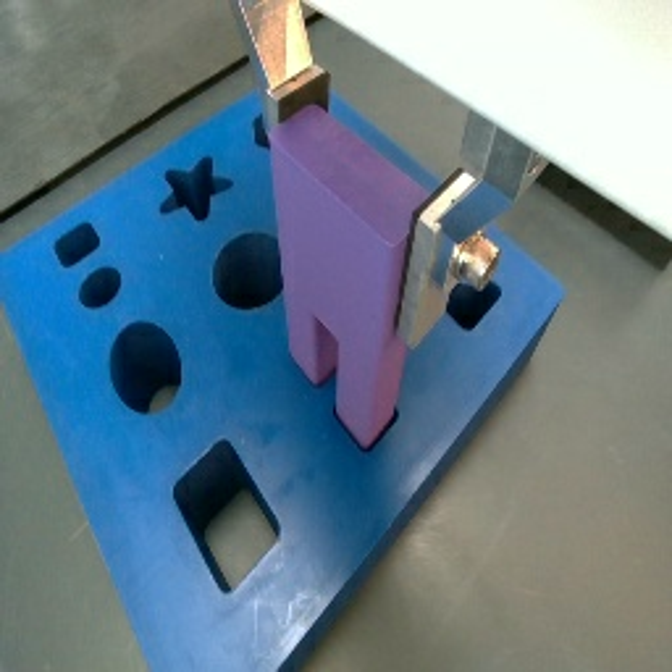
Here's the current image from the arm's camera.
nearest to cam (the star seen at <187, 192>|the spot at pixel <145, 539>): the spot at pixel <145, 539>
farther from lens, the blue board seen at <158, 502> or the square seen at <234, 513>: the square
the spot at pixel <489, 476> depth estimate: 22 cm
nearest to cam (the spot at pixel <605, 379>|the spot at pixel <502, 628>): the spot at pixel <502, 628>
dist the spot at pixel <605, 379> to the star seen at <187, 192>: 28 cm
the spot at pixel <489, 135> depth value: 9 cm
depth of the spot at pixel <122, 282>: 22 cm
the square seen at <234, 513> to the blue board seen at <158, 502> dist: 6 cm
